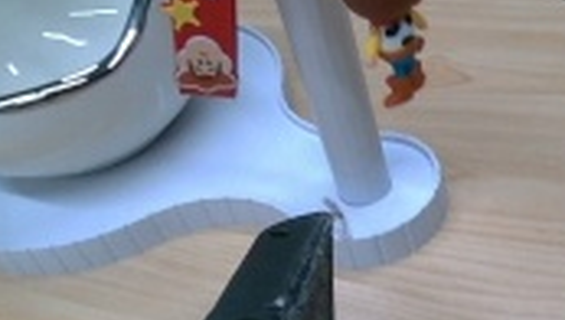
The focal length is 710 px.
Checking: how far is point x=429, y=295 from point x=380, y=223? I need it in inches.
about 1.2 inches

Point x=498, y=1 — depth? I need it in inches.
about 14.1 inches

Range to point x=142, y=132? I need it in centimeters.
about 29.6 centimeters

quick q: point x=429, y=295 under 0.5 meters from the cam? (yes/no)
yes

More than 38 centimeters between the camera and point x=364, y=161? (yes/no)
no

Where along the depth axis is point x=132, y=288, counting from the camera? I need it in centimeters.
about 27.8 centimeters

